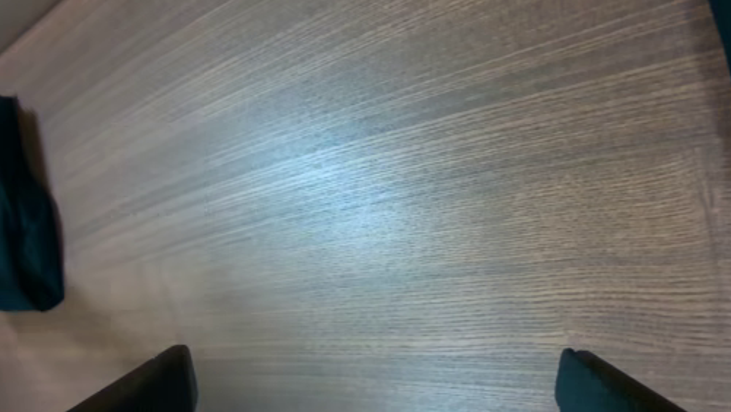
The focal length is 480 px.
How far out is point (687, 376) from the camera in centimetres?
23.6

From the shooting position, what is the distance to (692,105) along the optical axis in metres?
0.219

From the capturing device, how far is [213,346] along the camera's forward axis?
437 mm

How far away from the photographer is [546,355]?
0.274 meters

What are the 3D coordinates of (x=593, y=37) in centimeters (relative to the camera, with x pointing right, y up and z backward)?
(11.9, 8.8, -23.8)

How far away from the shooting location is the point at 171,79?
0.420m

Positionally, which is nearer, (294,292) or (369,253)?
(369,253)

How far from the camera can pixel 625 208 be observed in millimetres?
241

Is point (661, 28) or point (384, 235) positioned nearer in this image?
point (661, 28)

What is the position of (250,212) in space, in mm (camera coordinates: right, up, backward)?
(-93, -5, -389)

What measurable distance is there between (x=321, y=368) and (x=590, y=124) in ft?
0.853

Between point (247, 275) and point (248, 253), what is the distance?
0.064 feet

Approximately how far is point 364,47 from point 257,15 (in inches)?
3.94

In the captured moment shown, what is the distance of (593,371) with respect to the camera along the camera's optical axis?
0.263 feet

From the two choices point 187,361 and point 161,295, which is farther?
point 161,295

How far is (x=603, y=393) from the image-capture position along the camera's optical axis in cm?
7.6

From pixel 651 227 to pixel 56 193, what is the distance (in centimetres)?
59.3

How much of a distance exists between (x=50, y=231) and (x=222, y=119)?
312 millimetres

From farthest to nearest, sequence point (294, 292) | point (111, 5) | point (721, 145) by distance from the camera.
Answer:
point (111, 5), point (294, 292), point (721, 145)

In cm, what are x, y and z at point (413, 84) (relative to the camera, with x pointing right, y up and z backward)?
(3.1, 7.7, -29.6)

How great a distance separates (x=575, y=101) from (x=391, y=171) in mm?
120

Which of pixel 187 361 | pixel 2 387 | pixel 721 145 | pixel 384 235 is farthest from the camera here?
pixel 2 387

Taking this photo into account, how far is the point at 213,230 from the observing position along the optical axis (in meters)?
0.416
